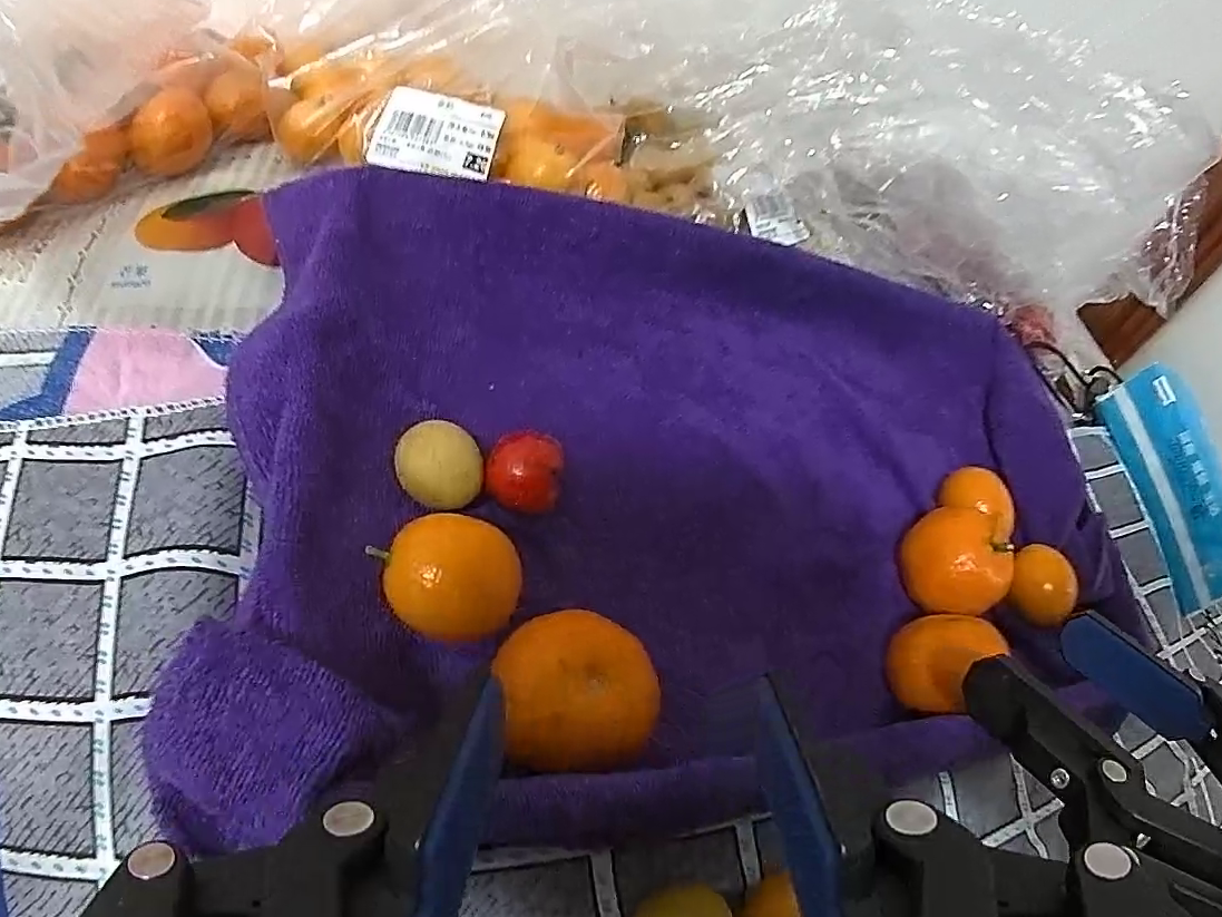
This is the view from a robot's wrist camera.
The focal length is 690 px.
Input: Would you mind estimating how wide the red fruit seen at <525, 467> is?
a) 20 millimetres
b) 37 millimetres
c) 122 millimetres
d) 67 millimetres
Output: a
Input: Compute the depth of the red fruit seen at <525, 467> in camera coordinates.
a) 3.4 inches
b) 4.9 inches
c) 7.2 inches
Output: c
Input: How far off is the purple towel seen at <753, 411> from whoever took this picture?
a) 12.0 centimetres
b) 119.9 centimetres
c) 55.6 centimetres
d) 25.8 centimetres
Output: d
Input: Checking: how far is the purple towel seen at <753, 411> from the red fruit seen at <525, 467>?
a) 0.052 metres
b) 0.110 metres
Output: b
